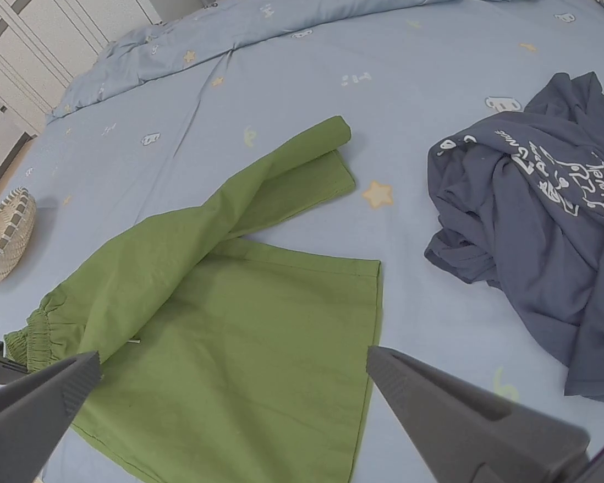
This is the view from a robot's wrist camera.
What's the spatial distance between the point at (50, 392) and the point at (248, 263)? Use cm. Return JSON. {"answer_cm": 26.0}
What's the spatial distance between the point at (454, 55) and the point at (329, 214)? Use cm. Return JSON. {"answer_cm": 37.4}
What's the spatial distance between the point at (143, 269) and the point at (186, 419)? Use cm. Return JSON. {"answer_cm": 16.2}
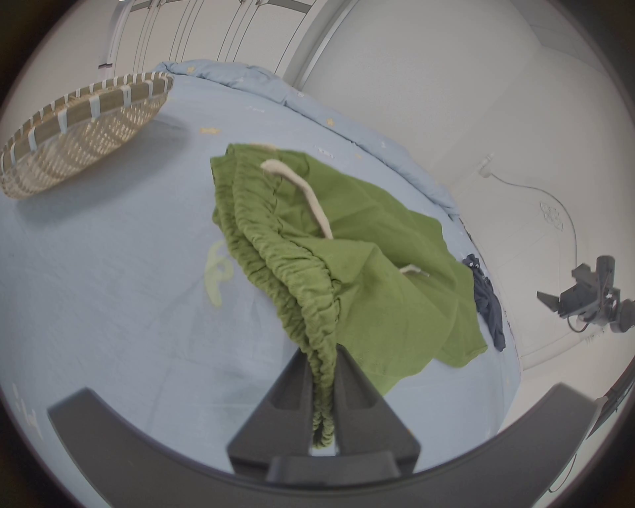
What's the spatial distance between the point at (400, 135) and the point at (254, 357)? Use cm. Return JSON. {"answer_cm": 190.9}
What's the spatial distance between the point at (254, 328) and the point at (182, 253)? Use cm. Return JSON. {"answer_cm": 7.7}
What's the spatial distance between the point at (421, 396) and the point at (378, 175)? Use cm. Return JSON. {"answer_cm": 52.0}
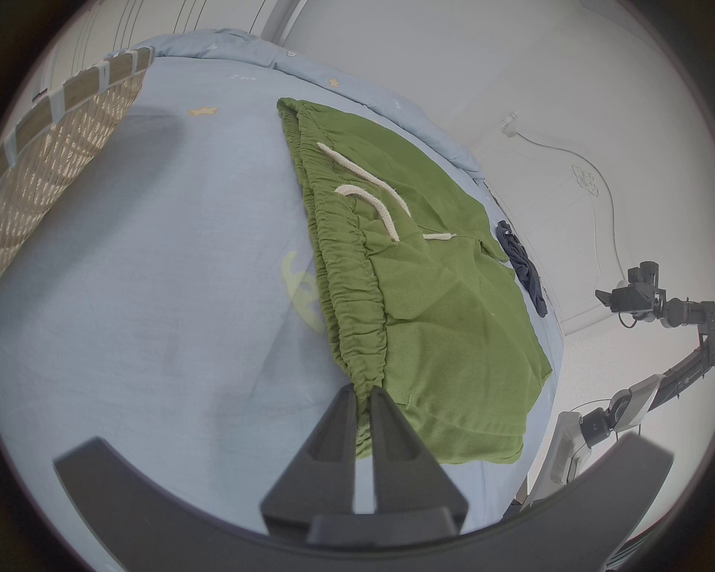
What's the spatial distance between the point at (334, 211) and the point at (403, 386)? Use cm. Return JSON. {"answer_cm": 11.1}
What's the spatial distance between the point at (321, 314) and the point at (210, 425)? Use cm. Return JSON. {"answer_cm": 8.0}
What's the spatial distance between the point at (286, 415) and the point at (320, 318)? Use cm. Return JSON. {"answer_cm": 5.4}
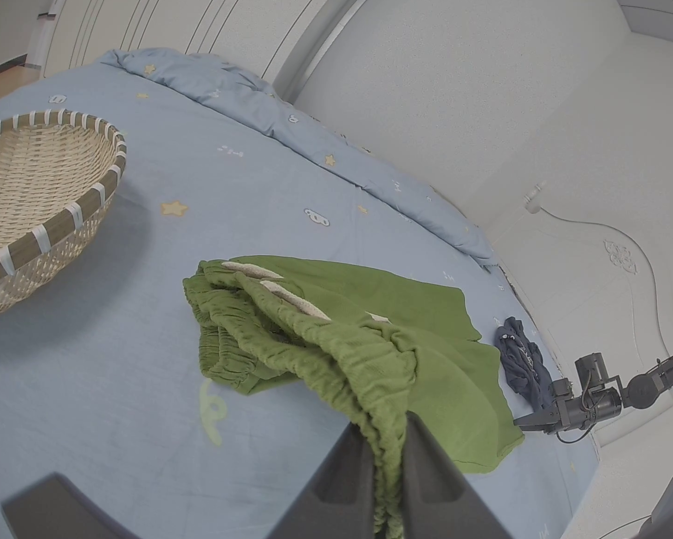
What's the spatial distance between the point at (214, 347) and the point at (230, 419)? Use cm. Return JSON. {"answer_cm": 5.8}
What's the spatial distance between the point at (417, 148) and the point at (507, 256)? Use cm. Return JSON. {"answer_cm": 98.2}
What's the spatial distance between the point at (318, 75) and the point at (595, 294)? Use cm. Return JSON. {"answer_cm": 192.9}
